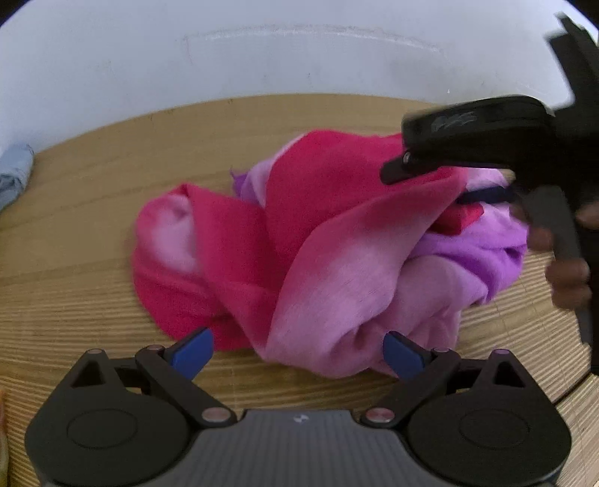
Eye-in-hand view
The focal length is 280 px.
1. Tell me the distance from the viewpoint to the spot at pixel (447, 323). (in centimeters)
17.6 centimeters
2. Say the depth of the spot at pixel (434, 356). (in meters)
0.088 meters
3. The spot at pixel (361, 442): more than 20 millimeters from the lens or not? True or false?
True
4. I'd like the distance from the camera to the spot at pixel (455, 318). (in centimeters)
17.6 centimeters
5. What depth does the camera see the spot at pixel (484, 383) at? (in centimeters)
6.2 centimeters
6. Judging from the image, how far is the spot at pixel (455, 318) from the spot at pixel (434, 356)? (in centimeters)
10.9 centimeters
